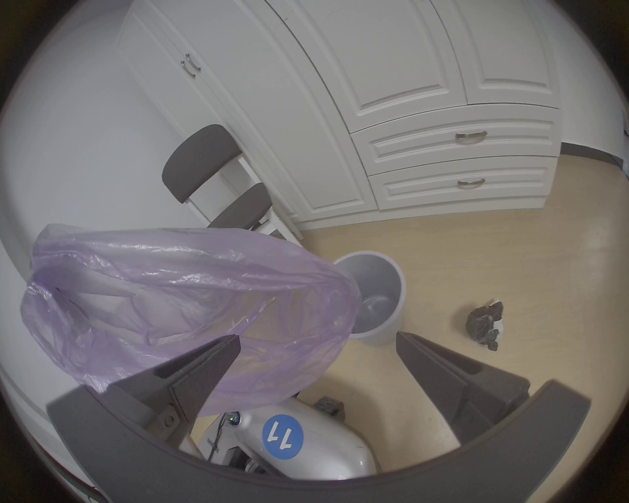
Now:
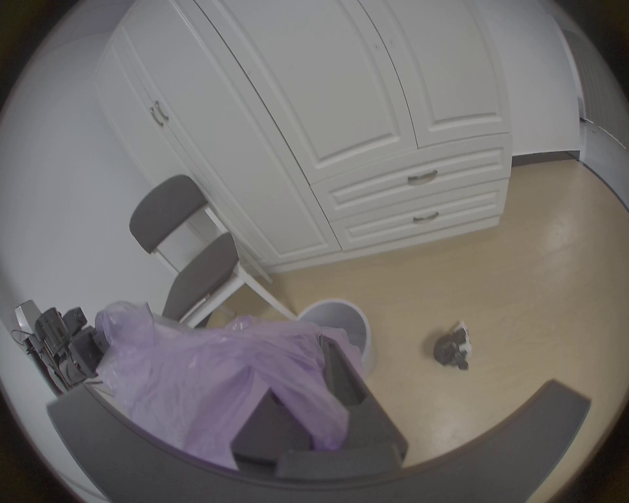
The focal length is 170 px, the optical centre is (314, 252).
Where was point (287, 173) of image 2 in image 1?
[326, 120]
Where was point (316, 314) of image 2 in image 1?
[347, 265]
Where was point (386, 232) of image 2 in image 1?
[427, 194]
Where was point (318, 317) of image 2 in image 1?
[348, 270]
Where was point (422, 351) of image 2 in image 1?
[452, 323]
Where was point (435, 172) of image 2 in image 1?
[485, 133]
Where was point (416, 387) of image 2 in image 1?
hidden
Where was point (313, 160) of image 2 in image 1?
[354, 107]
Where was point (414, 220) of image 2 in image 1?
[458, 184]
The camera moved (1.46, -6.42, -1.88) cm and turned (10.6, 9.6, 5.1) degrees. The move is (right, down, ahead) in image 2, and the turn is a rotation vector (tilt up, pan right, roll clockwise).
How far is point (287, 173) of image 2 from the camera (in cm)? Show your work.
In image 1: (326, 120)
Lens distortion: too large to triangulate
Estimated depth ≈ 58.7 cm
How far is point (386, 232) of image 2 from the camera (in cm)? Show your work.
In image 1: (427, 194)
Lens distortion: too large to triangulate
Estimated depth ≈ 71.0 cm
